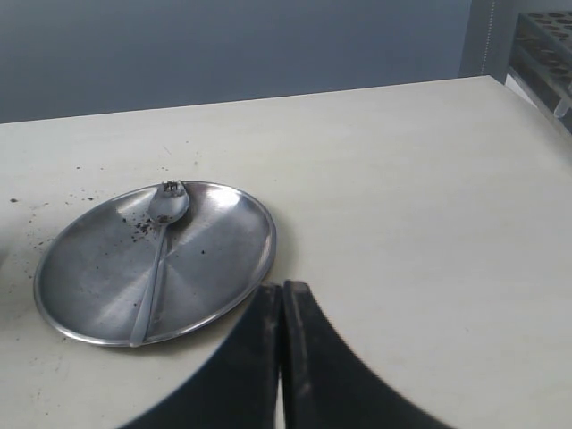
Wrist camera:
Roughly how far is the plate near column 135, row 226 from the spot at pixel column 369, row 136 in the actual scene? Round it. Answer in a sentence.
I get 30 cm.
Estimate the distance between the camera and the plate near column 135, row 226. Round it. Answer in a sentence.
I'd estimate 44 cm.
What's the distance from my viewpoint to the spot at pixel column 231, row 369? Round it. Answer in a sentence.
The depth is 8 cm.
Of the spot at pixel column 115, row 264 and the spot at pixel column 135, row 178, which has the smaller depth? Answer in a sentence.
The spot at pixel column 115, row 264 is closest.
